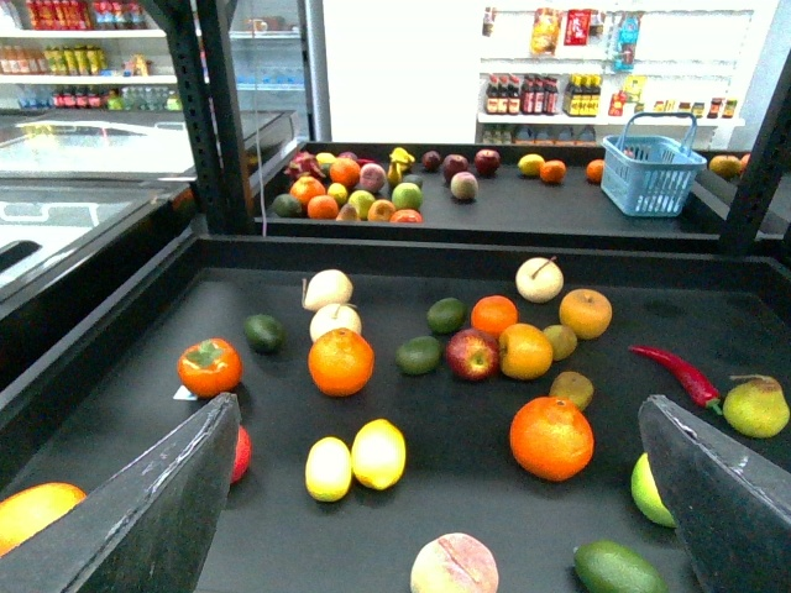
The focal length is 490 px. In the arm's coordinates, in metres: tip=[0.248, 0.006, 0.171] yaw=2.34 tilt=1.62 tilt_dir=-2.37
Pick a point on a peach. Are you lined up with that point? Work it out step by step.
Peach: pixel (454, 567)
Going straight down, the gripper lands: below the picture
Error right in the picture ≈ 0.036 m
Error up in the picture ≈ 0.217 m
Picture right, in the arm's axes = (cos(yaw), sin(yaw)) = (cos(2.34), sin(2.34)) = (-0.696, 0.718)
Picture up, in the arm's axes = (-sin(yaw), cos(yaw)) = (-0.718, -0.696)
Move = error right × picture right + error up × picture up = 0.036 × (-0.696, 0.718) + 0.217 × (-0.718, -0.696) = (-0.181, -0.125) m
Target = tip + move = (0.248, 0.006) + (-0.181, -0.125) = (0.067, -0.119) m
Length of the move = √((-0.181)² + (-0.125)²) = 0.220 m
Lined up (within 0.02 m)? 0.220 ≥ 0.02, so no
